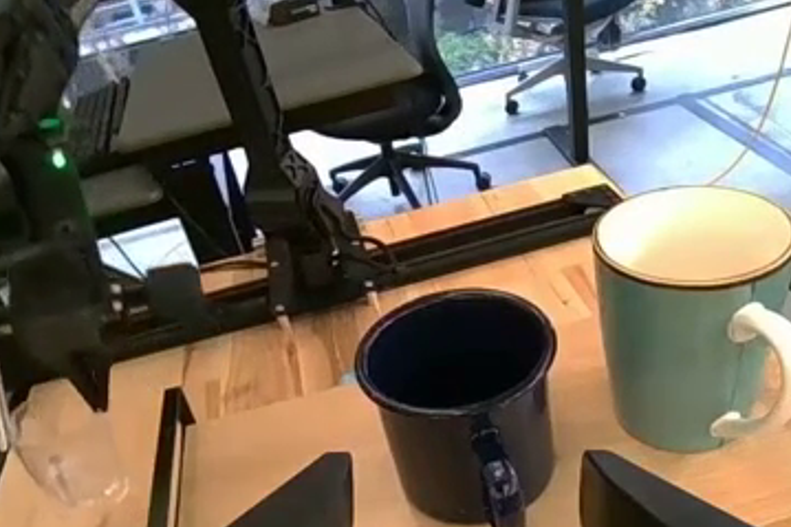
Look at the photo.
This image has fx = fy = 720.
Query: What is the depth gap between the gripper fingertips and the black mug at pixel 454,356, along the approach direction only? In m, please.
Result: Around 0.290 metres.
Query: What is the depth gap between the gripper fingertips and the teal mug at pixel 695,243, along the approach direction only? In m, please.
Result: Around 0.244 metres.
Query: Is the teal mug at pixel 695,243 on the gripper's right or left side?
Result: Right.
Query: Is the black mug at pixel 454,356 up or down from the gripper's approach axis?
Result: Down.
